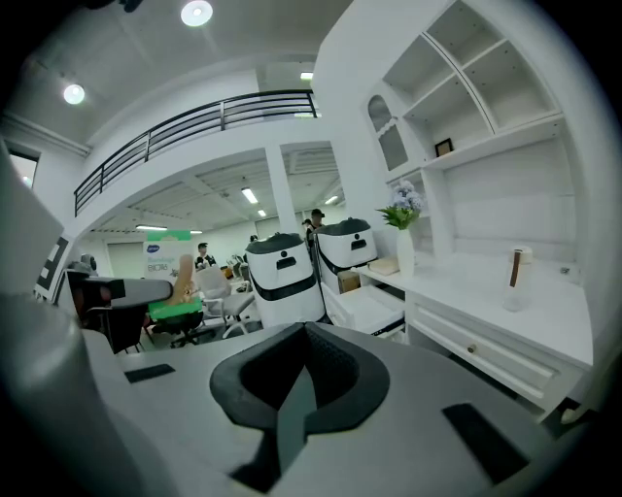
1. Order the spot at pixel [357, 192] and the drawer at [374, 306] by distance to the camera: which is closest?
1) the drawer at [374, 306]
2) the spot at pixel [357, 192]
1
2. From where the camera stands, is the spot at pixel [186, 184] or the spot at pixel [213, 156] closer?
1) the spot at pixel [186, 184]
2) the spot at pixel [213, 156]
2
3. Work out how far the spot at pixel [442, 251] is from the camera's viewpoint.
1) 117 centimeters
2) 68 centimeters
2
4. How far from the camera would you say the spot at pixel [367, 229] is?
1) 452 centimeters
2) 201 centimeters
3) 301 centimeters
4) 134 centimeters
4
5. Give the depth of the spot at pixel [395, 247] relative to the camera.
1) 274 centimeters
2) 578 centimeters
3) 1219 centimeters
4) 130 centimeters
4
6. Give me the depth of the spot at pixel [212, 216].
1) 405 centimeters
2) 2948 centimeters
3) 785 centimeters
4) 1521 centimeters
1
